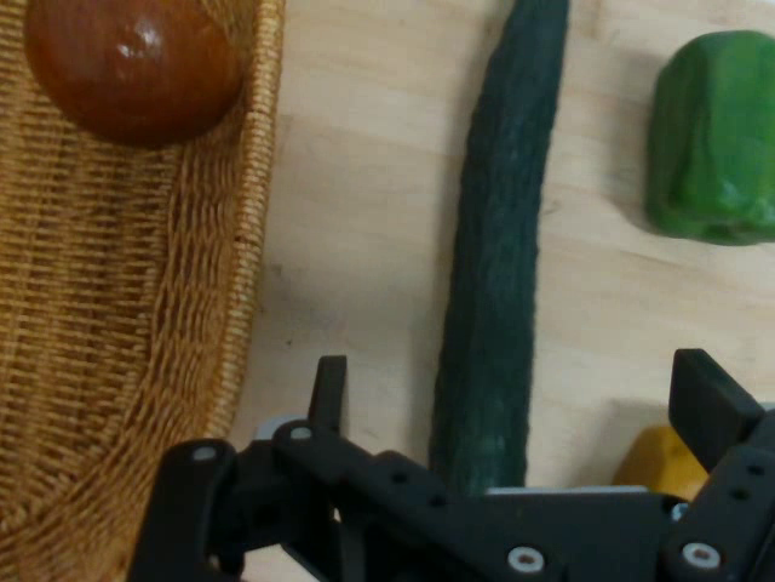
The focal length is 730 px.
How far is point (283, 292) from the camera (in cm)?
31.6
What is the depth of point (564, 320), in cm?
32.5
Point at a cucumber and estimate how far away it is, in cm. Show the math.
Location: (486, 363)
Opposite edges: (456, 241), (537, 249)
Span in pixels = √((537 - 456)² + (249 - 241)²) = 81 px
Real span ≈ 3.4 cm
Depth = focal length · real span / span in pixels = 730 · 3.4 / 81 = 30.6 cm
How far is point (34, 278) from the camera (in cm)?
30.2
